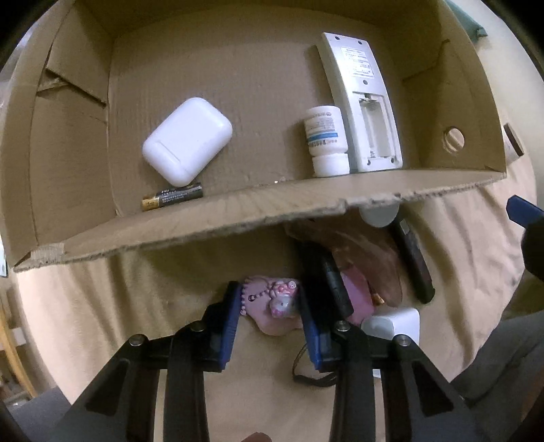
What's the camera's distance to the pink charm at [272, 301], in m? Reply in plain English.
Seen from the camera, the pink charm at [272, 301] lies at a depth of 0.112 meters.
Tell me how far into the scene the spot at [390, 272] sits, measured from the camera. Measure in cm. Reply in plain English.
In camera coordinates, the spot at [390, 272] has a depth of 12.7 centimeters.
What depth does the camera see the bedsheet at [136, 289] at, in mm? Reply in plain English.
The bedsheet at [136, 289] lies at roughly 114 millimeters from the camera.
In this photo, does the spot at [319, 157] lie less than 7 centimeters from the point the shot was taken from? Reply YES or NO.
NO.
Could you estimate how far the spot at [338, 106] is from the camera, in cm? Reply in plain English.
Along the camera's viewing axis, the spot at [338, 106] is 13.0 centimeters out.
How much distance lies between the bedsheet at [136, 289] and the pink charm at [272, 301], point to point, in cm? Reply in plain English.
A string stretched from the bedsheet at [136, 289] to the pink charm at [272, 301] would measure 8.9 centimeters.
